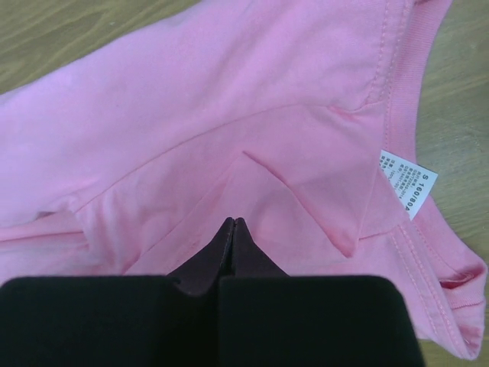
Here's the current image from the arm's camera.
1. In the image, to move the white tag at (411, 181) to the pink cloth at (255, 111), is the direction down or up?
up
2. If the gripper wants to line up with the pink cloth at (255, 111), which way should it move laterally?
right
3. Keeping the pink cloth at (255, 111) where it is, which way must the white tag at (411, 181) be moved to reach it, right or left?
left
